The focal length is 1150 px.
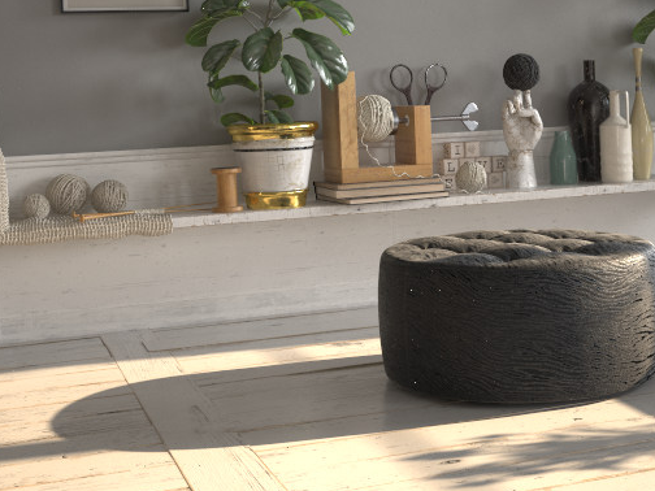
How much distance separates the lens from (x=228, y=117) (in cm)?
381

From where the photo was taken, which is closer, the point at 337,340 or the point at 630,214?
the point at 337,340

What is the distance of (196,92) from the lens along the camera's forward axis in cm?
389

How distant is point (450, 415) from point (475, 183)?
55.2 inches

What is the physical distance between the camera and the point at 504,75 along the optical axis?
4.06 meters

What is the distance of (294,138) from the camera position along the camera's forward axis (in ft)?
12.0

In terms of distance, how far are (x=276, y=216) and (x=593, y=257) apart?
4.19 ft

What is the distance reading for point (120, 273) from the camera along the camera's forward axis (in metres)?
3.88

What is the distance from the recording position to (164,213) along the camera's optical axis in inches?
145

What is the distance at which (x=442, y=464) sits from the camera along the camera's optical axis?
235 cm

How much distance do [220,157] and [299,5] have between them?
63 cm

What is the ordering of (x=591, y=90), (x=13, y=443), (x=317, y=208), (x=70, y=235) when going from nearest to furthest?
(x=13, y=443), (x=70, y=235), (x=317, y=208), (x=591, y=90)

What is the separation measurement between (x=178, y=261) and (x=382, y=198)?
0.73 m

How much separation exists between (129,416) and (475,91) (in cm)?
194

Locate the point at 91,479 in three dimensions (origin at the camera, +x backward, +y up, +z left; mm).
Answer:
(-2380, -462, 467)

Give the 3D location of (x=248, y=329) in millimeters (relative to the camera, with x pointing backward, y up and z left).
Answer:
(-3806, -268, 254)

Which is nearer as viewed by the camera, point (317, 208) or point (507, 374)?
point (507, 374)

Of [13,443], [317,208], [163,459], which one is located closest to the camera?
[163,459]

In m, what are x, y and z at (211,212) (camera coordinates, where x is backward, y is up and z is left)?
(-3.71, 0.11, 0.37)

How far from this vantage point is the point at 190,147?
3873 mm

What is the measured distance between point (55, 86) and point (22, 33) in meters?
0.20

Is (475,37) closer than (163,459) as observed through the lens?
No

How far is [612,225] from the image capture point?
441 centimetres
